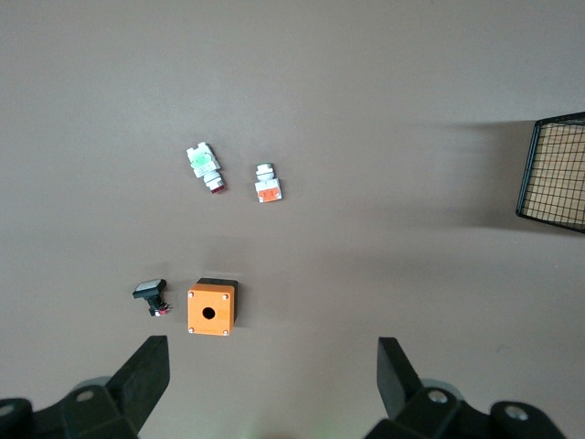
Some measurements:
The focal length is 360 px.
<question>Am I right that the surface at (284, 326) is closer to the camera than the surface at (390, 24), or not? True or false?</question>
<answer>False.</answer>
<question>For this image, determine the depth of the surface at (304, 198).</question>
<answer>Approx. 24 inches.</answer>
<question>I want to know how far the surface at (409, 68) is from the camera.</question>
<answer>Approx. 22 inches.</answer>
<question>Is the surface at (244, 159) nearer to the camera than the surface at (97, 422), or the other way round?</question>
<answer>The surface at (97, 422).</answer>
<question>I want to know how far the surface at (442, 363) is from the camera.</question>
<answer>Approx. 26 inches.</answer>
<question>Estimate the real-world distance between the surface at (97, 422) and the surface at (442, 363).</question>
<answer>Approx. 27 inches.</answer>
